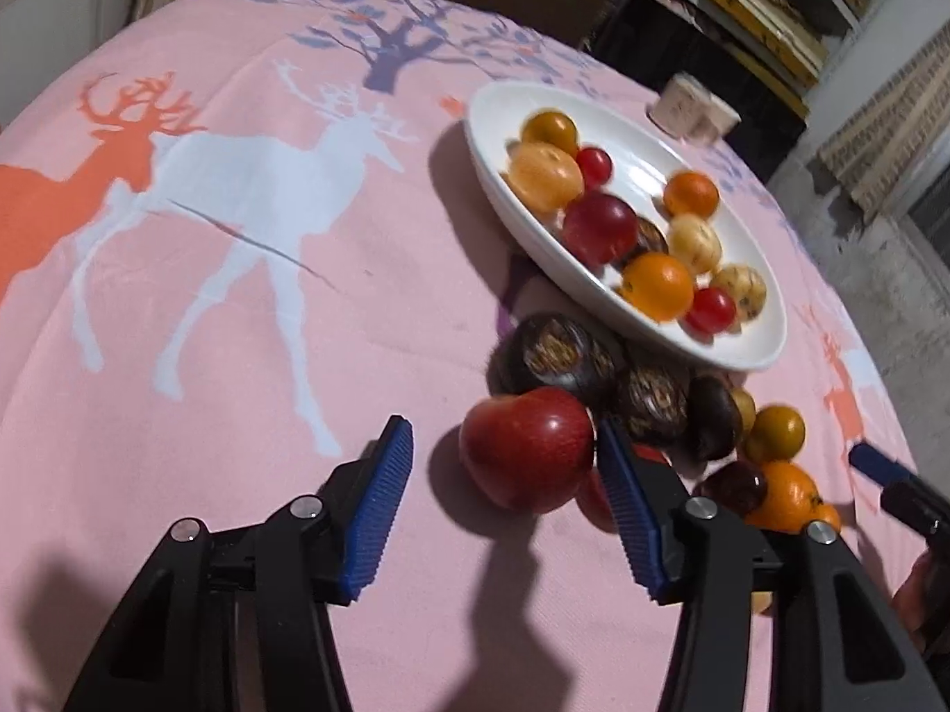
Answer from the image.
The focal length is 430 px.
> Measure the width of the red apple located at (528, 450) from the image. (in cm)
3.8 centimeters
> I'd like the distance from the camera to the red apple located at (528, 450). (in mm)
110 millimeters
